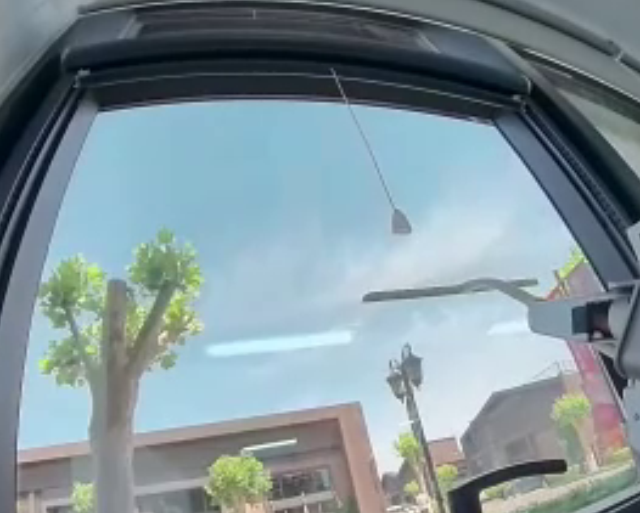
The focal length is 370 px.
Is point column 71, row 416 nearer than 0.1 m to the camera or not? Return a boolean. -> false
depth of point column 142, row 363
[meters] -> 0.355
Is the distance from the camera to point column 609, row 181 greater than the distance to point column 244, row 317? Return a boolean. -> true
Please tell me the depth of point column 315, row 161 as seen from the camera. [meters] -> 0.613
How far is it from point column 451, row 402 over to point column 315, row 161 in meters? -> 0.422
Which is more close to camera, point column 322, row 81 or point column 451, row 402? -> point column 451, row 402
